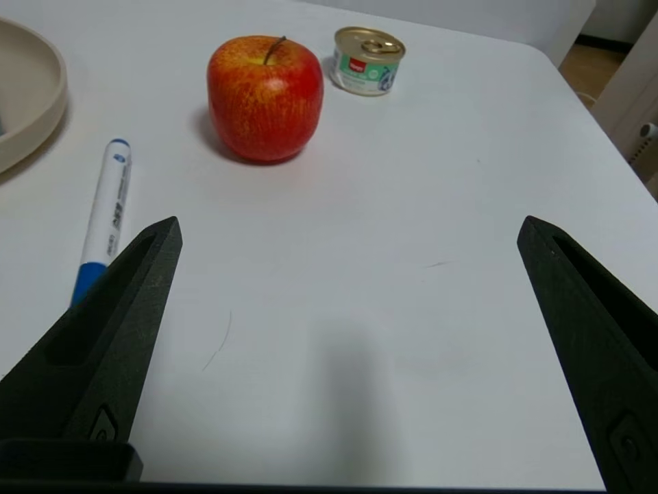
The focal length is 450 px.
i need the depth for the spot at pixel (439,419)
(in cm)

around 21.1 centimeters

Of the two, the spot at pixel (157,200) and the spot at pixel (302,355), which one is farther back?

the spot at pixel (157,200)

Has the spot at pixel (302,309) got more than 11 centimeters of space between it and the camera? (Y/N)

Y

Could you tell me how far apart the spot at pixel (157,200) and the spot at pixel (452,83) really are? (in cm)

around 33.4 centimeters

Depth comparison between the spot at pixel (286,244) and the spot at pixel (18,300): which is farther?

the spot at pixel (286,244)

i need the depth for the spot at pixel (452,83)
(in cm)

around 46.6 centimeters

